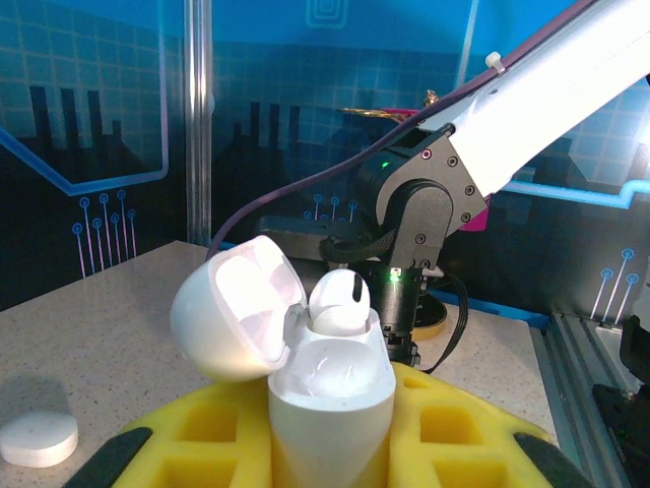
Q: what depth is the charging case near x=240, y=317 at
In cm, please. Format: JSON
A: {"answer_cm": 6.1}
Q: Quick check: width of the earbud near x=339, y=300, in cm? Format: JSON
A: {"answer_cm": 1.2}
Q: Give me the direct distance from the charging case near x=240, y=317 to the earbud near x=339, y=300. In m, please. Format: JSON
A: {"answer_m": 0.022}
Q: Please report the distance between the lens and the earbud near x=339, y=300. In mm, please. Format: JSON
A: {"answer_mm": 75}
